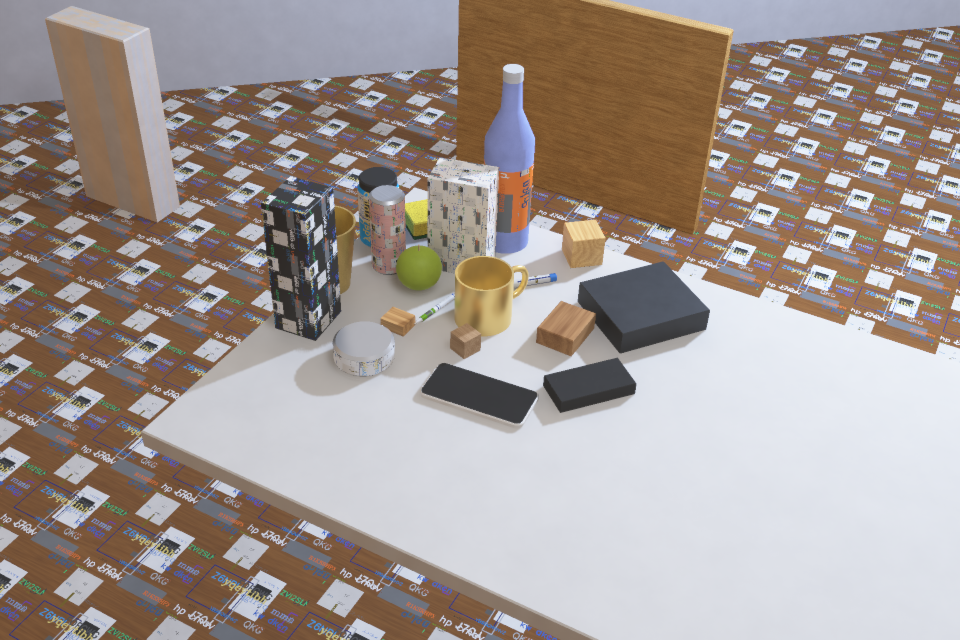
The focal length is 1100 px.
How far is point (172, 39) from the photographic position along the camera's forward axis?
382.7cm

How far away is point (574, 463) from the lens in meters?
1.396

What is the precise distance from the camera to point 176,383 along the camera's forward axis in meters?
2.748

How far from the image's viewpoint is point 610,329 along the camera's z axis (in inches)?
61.92

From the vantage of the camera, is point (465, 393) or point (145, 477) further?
point (145, 477)

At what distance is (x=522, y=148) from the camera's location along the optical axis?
163.3cm

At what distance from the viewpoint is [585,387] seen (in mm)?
1477

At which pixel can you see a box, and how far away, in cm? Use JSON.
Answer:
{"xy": [302, 257], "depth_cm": 147.9}

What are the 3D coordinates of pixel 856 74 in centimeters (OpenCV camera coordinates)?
(143.8, -93.8, 419.8)

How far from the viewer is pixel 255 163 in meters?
3.573

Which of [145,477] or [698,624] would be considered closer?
[698,624]

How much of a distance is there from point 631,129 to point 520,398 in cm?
190.9

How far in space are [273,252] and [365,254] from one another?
259mm

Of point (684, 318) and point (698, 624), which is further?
point (684, 318)

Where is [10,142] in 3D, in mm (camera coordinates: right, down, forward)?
(-1552, -587, 3632)

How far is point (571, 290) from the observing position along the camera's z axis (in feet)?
5.502

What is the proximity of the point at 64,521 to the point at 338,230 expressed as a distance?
1.168m

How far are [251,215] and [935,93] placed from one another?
2.562 m
